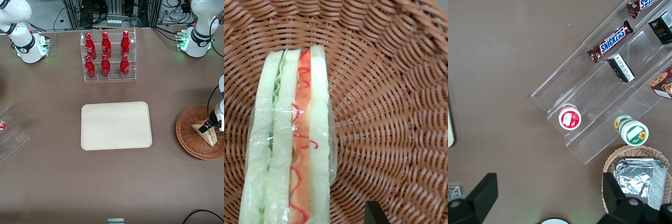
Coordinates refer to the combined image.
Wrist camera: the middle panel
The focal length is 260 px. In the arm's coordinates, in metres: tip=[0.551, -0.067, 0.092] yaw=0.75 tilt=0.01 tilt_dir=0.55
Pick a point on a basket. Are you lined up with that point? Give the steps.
Basket: pixel (414, 93)
Spot straight below the gripper: (291, 205)
Gap right in the image ~ 0.105 m
Gap up in the image ~ 0.066 m
Image right, in the arm's axes = (cos(yaw), sin(yaw)) = (cos(0.75), sin(0.75)) = (0.732, 0.682)
Image up, in the arm's axes = (-sin(yaw), cos(yaw)) = (-0.682, 0.732)
Move = gap right * image right + gap up * image up = 0.105 * (0.732, 0.682) + 0.066 * (-0.682, 0.732) = (0.032, 0.120) m
Goal = tip + move = (0.551, -0.067) + (0.032, 0.120) = (0.583, 0.053) m
Distance to move = sqrt(0.032**2 + 0.120**2) = 0.124 m
Lined up (within 0.02 m)? 0.124 >= 0.02, so no
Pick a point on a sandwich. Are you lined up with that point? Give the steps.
Sandwich: pixel (290, 153)
Spot straight below the gripper: (291, 205)
Gap right in the image ~ 0.000 m
Gap up in the image ~ 0.037 m
Image right, in the arm's axes = (cos(yaw), sin(yaw)) = (cos(0.75), sin(0.75)) = (0.732, 0.682)
Image up, in the arm's axes = (-sin(yaw), cos(yaw)) = (-0.682, 0.732)
Move = gap right * image right + gap up * image up = 0.000 * (0.732, 0.682) + 0.037 * (-0.682, 0.732) = (-0.025, 0.027) m
Goal = tip + move = (0.551, -0.067) + (-0.025, 0.027) = (0.526, -0.040) m
Distance to move = sqrt((-0.025)**2 + 0.027**2) = 0.037 m
Lined up (within 0.02 m)? 0.037 >= 0.02, so no
